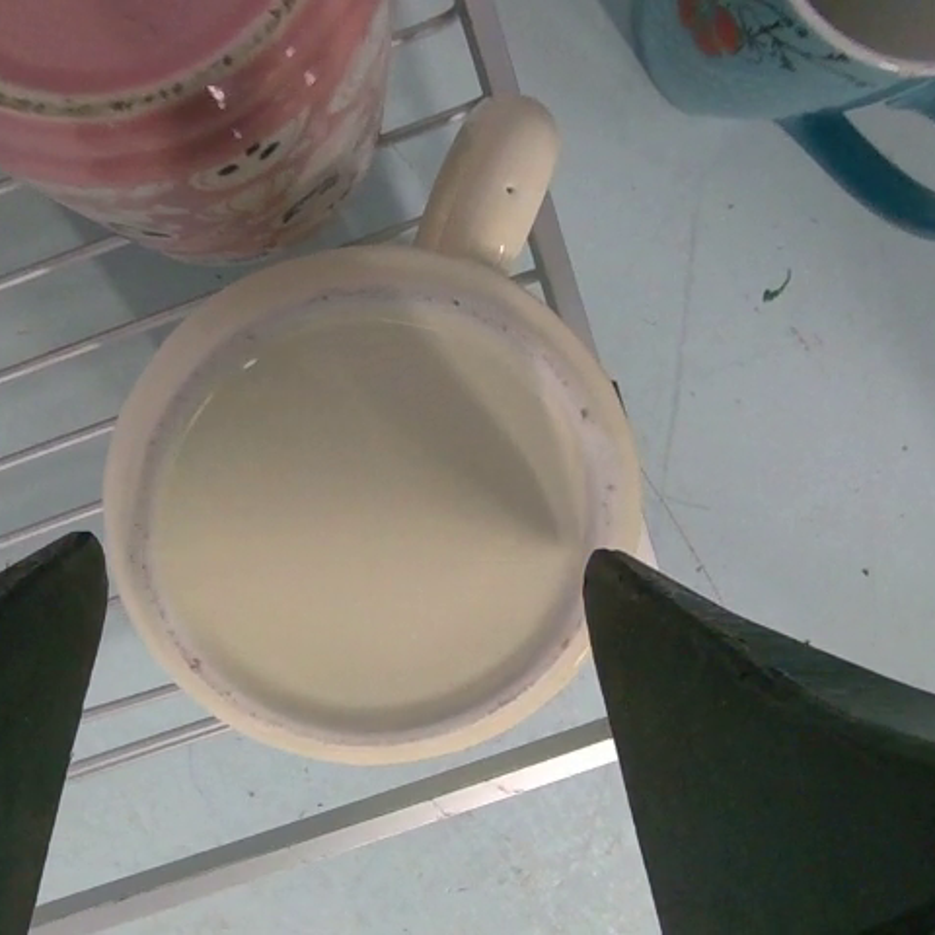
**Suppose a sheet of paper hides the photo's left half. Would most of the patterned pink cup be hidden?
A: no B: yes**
B

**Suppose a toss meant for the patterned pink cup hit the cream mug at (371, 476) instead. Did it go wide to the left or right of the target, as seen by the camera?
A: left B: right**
B

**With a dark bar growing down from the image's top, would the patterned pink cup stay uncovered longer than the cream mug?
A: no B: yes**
A

